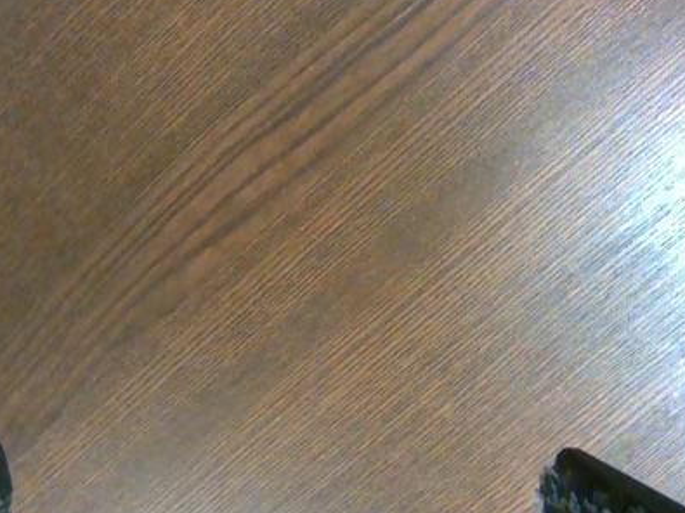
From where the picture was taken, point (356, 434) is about ten inches away.
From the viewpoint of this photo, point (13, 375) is nine inches away.
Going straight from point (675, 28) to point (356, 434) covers eight inches.
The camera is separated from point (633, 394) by ten inches.
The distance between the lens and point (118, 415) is nine inches.
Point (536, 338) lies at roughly ten inches from the camera.
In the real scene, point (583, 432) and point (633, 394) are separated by one inch, point to point.
